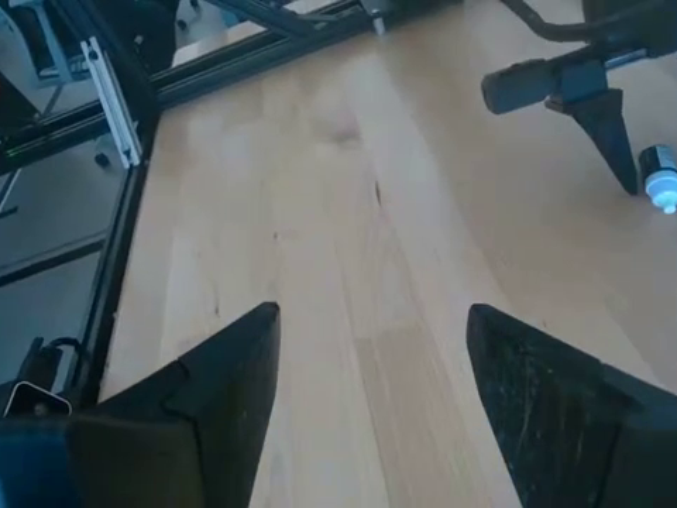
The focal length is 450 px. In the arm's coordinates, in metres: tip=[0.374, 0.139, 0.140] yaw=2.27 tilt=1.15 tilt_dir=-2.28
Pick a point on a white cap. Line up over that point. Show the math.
White cap: pixel (665, 181)
Going straight down, the gripper lands at: (466, 501)
Offset right in the image ≈ 0.149 m
Offset up in the image ≈ 0.154 m
Image right, in the arm's axes = (cos(yaw), sin(yaw)) = (cos(2.27), sin(2.27)) = (-0.644, 0.765)
Image up, in the arm's axes = (-sin(yaw), cos(yaw)) = (-0.765, -0.644)
Move = offset right × image right + offset up × image up = 0.149 × (-0.644, 0.765) + 0.154 × (-0.765, -0.644) = (-0.214, 0.015) m
Target = tip + move = (0.374, 0.139) + (-0.214, 0.015) = (0.160, 0.154) m
Length of the move = √((-0.214)² + 0.015²) = 0.215 m
Already lined up (within 0.02 m)? 0.215 ≥ 0.02, so no
